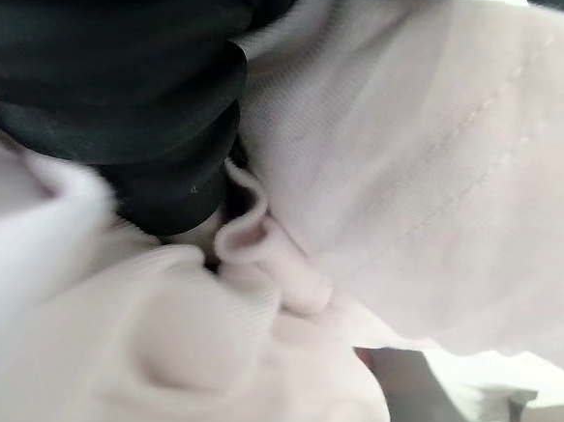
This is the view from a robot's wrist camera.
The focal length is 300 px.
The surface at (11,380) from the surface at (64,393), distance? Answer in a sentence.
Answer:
The 3D distance between the surface at (11,380) and the surface at (64,393) comes to 0.012 metres.
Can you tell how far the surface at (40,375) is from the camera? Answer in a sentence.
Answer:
The surface at (40,375) is at a depth of 0.065 metres.
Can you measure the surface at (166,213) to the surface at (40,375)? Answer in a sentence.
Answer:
The vector from the surface at (166,213) to the surface at (40,375) has a length of 0.048 metres.
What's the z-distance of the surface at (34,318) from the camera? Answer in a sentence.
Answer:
The surface at (34,318) appears at a camera distance of 0.067 metres.
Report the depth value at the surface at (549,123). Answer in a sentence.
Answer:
The distance between the lens and the surface at (549,123) is 0.081 metres.
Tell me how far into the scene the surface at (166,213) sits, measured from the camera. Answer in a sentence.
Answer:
The surface at (166,213) appears at a camera distance of 0.070 metres.
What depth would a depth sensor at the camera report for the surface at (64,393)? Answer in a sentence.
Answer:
The surface at (64,393) has a depth from the camera of 0.068 metres.
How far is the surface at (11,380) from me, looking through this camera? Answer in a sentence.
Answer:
The surface at (11,380) has a depth from the camera of 0.063 metres.
